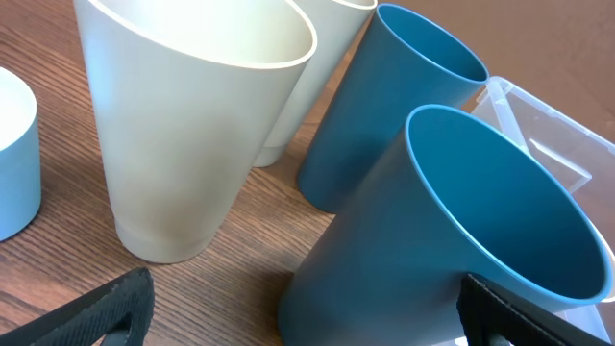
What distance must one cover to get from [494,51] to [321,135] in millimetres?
416

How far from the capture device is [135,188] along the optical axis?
148 millimetres

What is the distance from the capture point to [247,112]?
4.66 inches

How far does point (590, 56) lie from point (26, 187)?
2.251ft

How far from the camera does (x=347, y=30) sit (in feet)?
0.67

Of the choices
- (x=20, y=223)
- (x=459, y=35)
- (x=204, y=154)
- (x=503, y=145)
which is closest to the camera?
(x=204, y=154)

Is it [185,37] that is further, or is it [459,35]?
[459,35]

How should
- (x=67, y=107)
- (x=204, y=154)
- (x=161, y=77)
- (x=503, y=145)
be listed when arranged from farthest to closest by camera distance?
(x=67, y=107)
(x=503, y=145)
(x=204, y=154)
(x=161, y=77)

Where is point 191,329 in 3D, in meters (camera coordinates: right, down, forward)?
(-0.073, 0.096, 0.193)

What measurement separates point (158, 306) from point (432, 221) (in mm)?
178

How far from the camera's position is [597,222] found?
410 millimetres

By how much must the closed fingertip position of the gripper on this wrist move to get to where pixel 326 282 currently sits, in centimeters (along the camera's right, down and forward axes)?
(0.9, 1.8, 5.5)

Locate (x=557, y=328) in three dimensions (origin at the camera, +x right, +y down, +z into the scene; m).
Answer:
(0.050, 0.031, 0.062)

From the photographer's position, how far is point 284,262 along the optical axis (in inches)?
9.79

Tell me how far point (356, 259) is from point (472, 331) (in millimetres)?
50

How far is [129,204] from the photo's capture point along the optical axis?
0.16 metres

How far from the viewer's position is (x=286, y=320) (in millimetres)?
199

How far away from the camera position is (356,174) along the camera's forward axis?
260 mm

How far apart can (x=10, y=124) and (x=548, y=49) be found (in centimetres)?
64.0

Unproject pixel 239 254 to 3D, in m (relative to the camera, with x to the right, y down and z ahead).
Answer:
(-0.053, 0.061, 0.238)

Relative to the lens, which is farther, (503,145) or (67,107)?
(67,107)

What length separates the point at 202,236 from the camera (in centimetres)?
19.8

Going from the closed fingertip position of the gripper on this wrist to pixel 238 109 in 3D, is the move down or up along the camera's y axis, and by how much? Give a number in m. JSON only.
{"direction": "up", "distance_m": 0.058}

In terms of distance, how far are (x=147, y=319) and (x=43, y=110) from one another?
0.24 m

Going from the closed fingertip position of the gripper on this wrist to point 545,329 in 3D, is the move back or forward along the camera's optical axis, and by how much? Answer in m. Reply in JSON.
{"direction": "back", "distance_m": 0.033}

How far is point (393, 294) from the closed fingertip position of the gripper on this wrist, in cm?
4.1

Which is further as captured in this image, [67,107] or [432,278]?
[67,107]
